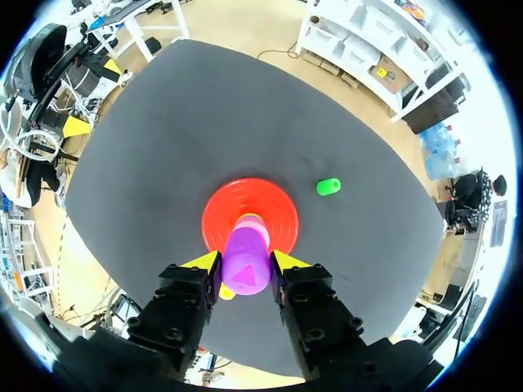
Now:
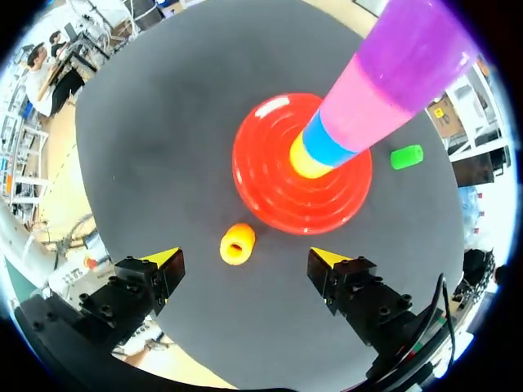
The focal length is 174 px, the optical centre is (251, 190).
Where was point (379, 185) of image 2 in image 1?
[311, 217]
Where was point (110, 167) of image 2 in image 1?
[130, 265]
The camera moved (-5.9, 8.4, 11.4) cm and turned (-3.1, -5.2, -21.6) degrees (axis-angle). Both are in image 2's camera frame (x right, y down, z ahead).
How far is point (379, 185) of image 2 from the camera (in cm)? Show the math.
Same point in image 1: (311, 217)
Lens distortion: too large to triangulate
Depth: about 19.1 cm
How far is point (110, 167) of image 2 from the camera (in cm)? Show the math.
Same point in image 1: (130, 265)
Lens distortion: too large to triangulate
Depth: about 21.0 cm
